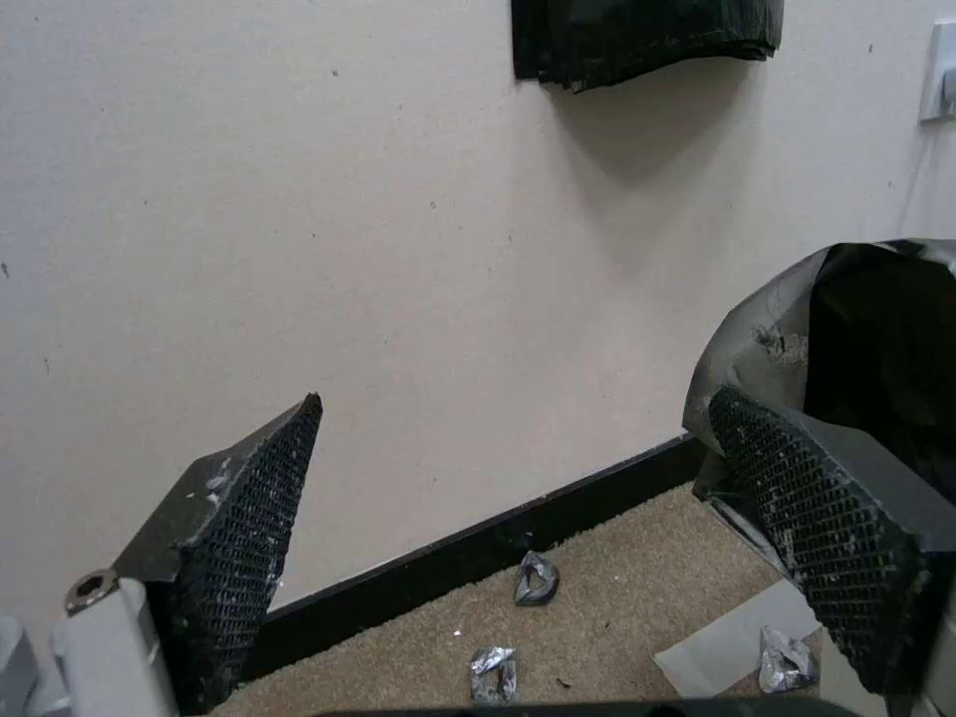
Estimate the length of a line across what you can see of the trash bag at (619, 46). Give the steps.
Physical span ≈ 26.2 cm
Opposite edges: (514, 46), (779, 46)
Span in pixels = 779 - 514 = 265 px
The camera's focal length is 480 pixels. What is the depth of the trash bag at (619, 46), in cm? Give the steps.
Depth = focal length * physical span / span in pixels = 480 * 26.2 / 265 = 47.5 cm
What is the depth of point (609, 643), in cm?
49.2
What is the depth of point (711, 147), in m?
0.55
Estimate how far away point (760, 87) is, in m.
0.55
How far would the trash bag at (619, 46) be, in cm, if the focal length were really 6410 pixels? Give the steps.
Depth = focal length * physical span / span in pixels = 6410 * 26.2 / 265 = 633.7 cm
